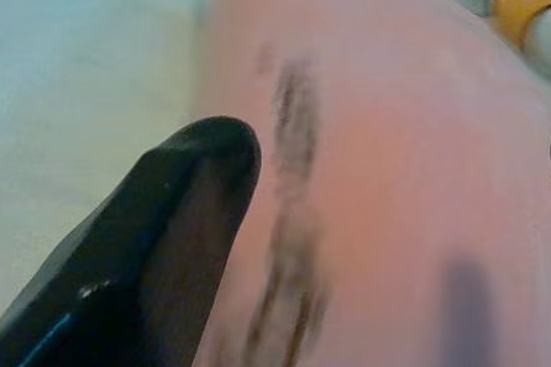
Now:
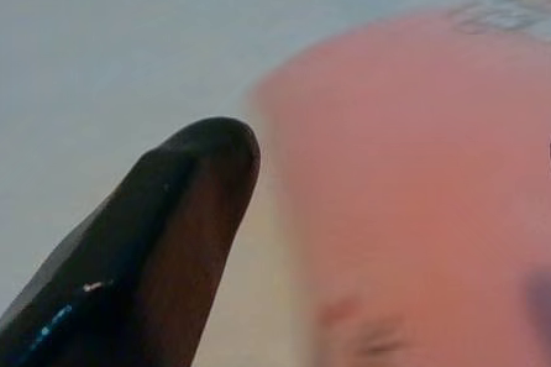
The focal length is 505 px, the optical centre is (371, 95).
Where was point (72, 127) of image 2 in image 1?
out of view
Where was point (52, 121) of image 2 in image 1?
out of view
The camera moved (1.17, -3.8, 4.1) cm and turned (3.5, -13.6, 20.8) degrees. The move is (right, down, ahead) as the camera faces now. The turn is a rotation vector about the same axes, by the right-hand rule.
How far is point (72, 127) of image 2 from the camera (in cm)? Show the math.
Match in image 1: out of view, so can't triangulate
Depth ≈ 42.0 cm
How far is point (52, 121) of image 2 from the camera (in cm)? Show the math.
Match in image 1: out of view, so can't triangulate
Depth ≈ 42.9 cm
